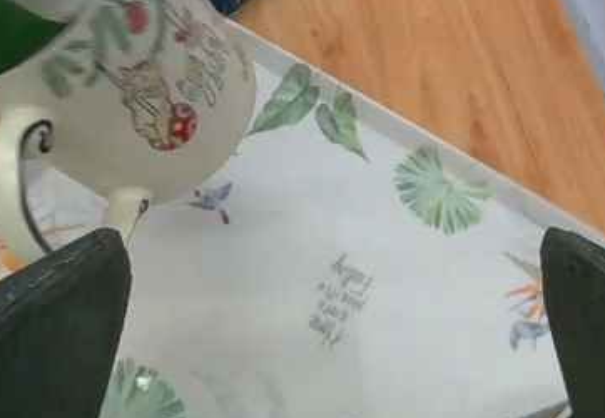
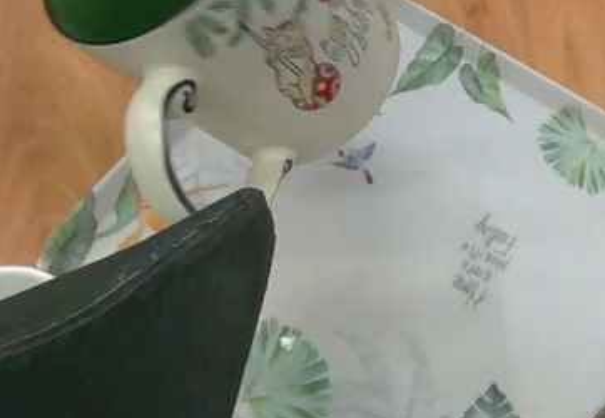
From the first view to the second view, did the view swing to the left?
Yes.
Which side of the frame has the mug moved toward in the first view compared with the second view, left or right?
Left.
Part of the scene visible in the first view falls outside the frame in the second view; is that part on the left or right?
Right.
